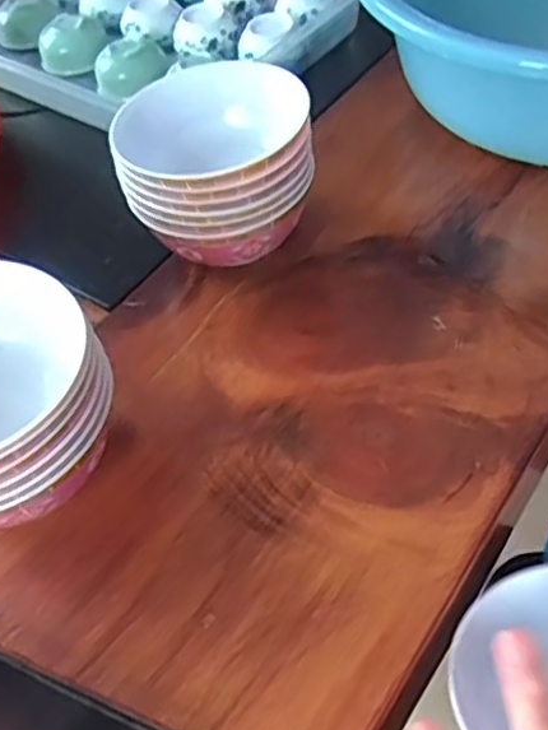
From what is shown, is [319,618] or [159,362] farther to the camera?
[159,362]

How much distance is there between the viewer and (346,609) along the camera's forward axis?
0.342 m

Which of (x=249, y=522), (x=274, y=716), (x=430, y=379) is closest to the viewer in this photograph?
(x=274, y=716)

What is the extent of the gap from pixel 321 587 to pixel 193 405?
12.5cm

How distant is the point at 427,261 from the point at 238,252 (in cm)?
11.6

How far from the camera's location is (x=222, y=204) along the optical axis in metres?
0.418

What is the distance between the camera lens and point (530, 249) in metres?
0.465

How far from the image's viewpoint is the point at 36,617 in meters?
0.362

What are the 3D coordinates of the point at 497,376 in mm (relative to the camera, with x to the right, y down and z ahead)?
(119, 6, 407)

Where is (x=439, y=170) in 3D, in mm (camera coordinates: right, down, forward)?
(114, -135, 524)

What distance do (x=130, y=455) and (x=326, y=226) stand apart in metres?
0.199

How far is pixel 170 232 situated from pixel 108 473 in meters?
0.139

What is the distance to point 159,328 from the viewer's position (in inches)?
18.35

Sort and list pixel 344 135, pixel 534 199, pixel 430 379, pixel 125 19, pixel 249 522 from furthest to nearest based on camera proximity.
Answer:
pixel 125 19 → pixel 344 135 → pixel 534 199 → pixel 430 379 → pixel 249 522

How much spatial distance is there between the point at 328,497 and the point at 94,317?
0.640 ft

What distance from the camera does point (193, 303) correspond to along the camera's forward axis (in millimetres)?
475

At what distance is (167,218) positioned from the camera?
0.434 metres

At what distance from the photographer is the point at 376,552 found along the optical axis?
356 millimetres

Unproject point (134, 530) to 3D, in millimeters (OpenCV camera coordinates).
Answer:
(-68, 81, 384)

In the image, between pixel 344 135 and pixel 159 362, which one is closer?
pixel 159 362

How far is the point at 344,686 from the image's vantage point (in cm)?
32.1

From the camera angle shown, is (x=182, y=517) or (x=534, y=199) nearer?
(x=182, y=517)

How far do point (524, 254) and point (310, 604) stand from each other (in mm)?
251
